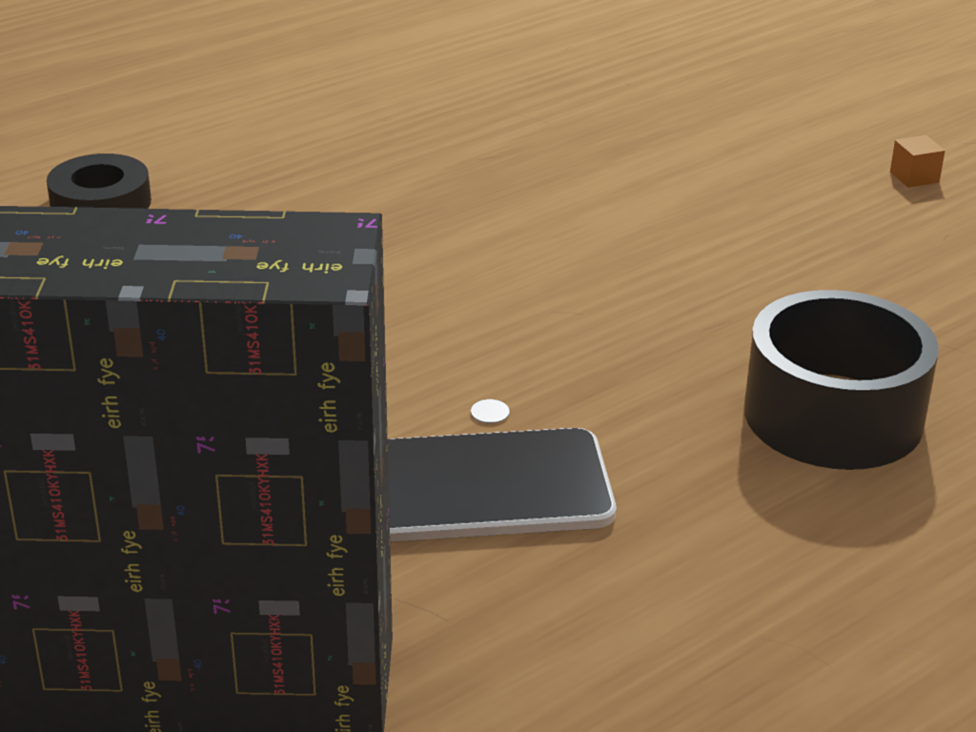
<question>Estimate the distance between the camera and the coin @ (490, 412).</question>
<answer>About 0.88 meters</answer>
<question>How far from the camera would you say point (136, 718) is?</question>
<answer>About 0.69 meters</answer>
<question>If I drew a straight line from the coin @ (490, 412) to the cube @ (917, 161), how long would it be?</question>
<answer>About 0.37 meters</answer>
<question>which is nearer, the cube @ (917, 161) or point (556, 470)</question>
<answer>Point (556, 470)</answer>
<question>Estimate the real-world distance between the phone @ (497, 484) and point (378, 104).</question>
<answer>About 0.44 meters</answer>
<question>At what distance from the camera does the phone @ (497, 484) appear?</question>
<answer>About 0.82 meters</answer>
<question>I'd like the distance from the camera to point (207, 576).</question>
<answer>About 0.64 meters</answer>
